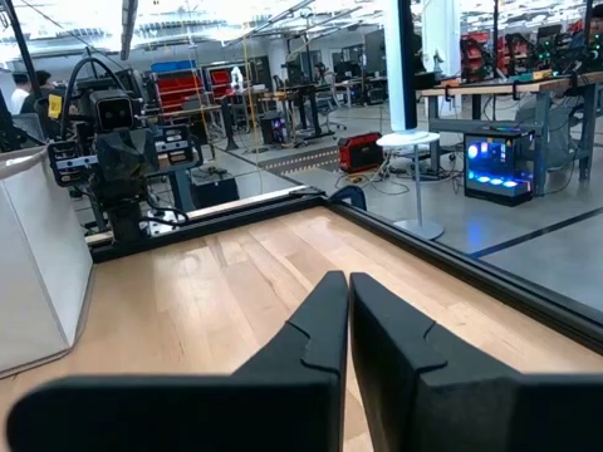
- How far does the camera sit from the spot at (387, 427) (centimeters)?
- approx. 7.0 cm
- Is it more than 90 cm from the camera to the spot at (191, 295)?
- no
- Give me the depth of the spot at (489, 252). Use centimeters.
- approx. 250.2 cm
- How far is the spot at (491, 157) from where the picture was taken (centimeters)?
- approx. 335.0 cm
- Quick one: depth of the spot at (374, 360) (centimeters)?
- approx. 7.6 cm
- What's the range from the camera to the spot at (314, 246) (centimeters)?
- approx. 64.9 cm
- the depth at the spot at (578, 123) (centimeters)?
- approx. 352.8 cm
